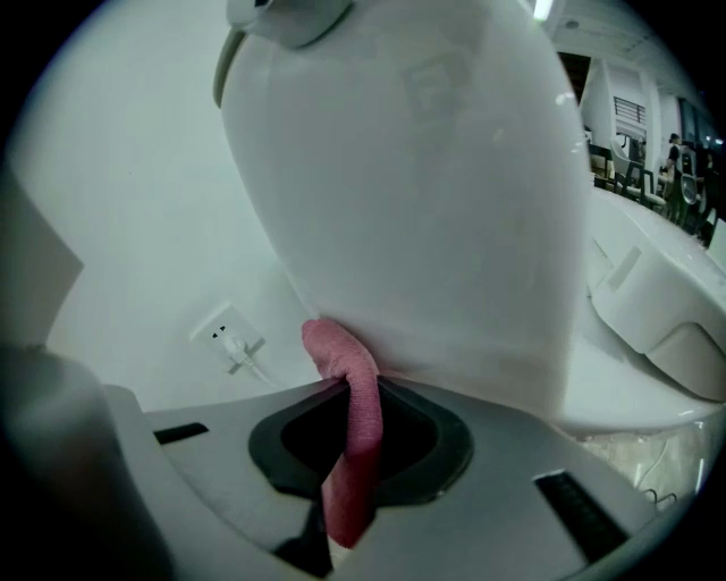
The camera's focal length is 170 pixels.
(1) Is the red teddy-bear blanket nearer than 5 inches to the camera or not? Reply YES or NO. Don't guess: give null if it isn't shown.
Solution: null
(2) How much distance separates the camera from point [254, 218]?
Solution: Somewhere near 9.0 inches.
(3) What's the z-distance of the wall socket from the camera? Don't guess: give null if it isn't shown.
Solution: Depth: 8.4 inches.
